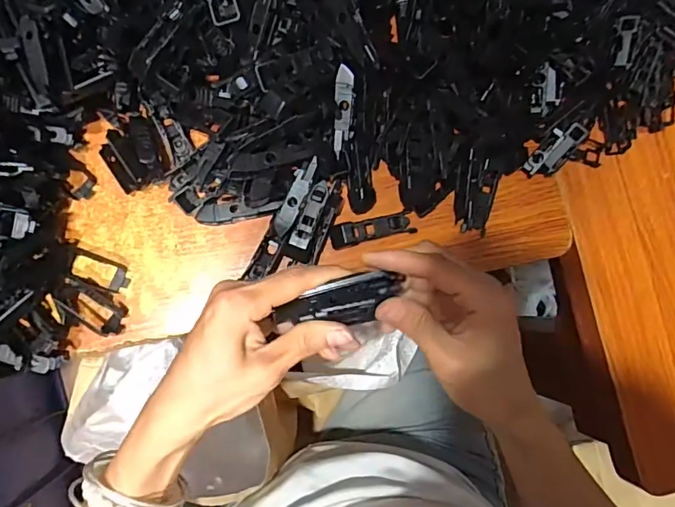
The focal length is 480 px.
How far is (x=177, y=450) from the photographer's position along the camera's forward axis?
0.268m

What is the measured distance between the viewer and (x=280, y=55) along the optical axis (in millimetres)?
347

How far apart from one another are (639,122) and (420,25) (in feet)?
0.661

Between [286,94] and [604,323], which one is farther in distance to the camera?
[604,323]

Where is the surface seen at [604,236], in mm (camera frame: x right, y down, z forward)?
(224, -14, 403)

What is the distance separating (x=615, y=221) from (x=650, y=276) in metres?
0.052

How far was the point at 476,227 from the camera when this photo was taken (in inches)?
15.22

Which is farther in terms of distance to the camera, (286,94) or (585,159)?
(585,159)

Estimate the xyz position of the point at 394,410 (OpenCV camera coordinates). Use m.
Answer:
(0.058, 0.159, 0.487)

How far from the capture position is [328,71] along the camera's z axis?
13.42 inches

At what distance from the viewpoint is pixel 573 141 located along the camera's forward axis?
0.374 meters

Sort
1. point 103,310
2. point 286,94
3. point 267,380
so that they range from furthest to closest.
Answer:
point 103,310 → point 286,94 → point 267,380

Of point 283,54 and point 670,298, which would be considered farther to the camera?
point 670,298

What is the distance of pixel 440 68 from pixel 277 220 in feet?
0.548

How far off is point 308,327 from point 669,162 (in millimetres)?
354

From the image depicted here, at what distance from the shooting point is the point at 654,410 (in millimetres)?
384

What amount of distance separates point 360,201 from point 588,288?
0.202m

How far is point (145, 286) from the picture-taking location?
0.367 m

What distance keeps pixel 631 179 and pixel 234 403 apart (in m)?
0.366

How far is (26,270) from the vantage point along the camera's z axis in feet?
1.116

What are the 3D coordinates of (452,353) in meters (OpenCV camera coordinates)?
(0.062, 0.054, 0.262)

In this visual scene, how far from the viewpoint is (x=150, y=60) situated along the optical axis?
1.089 ft

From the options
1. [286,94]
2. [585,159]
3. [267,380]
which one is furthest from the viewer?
[585,159]
